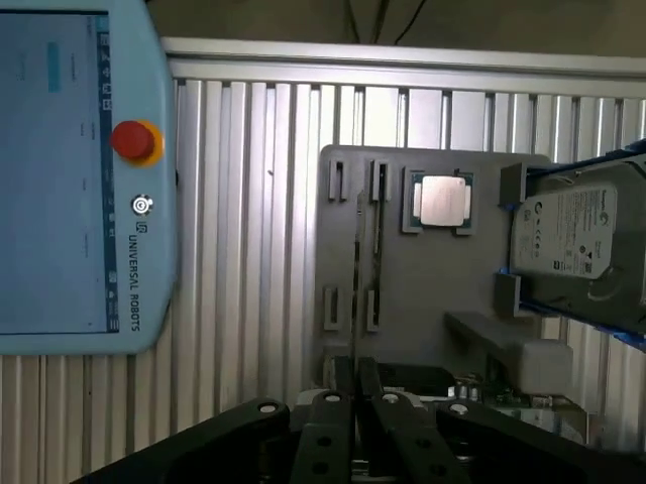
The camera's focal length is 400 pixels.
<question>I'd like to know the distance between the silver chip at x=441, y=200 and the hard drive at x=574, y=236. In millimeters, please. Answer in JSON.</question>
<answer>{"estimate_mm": 106}</answer>
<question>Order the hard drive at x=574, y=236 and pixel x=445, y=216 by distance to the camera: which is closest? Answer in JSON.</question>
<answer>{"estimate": "hard drive at x=574, y=236"}</answer>
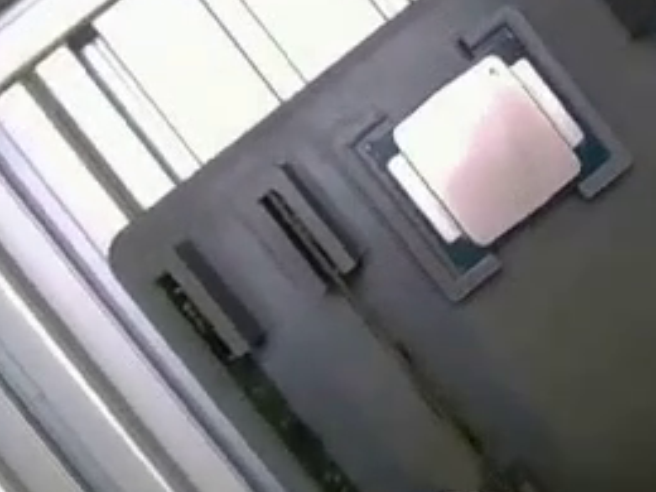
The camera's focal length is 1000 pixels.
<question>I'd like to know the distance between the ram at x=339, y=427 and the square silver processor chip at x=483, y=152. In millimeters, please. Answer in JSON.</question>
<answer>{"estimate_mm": 90}</answer>
